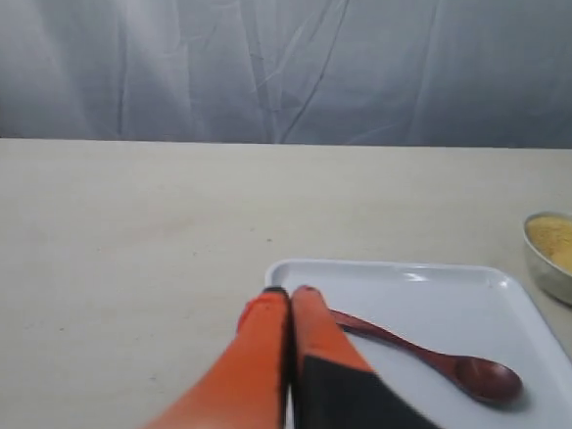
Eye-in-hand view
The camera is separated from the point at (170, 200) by 59 cm.
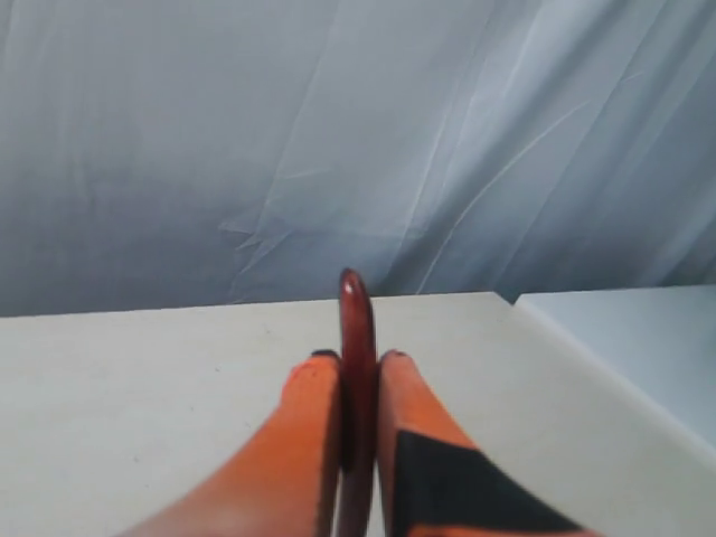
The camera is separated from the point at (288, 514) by 6 cm.
